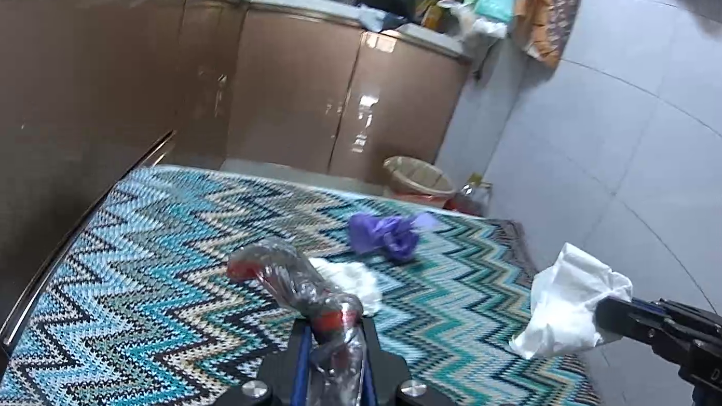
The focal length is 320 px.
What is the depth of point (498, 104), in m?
1.012
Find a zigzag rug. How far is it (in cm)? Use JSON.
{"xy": [130, 300], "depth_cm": 22.3}
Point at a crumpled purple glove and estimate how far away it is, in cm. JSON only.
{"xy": [385, 232], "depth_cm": 33.7}
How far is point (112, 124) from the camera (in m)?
0.361
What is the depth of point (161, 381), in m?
0.182
